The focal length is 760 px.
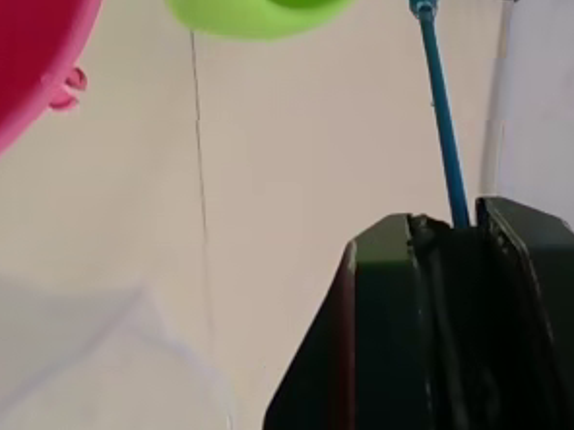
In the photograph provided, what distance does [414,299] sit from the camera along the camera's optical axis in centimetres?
6.7

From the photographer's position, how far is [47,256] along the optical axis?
0.928 feet

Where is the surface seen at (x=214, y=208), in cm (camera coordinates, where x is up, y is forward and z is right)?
(0.3, 36.6, -3.3)

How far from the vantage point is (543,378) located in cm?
5.9

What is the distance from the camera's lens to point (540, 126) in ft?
2.42

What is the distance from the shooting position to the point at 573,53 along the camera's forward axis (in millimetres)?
690

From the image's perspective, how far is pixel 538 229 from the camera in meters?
0.07

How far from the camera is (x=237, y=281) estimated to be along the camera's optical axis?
15.77 inches

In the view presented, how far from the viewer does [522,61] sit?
72.6cm

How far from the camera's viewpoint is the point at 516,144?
29.91 inches
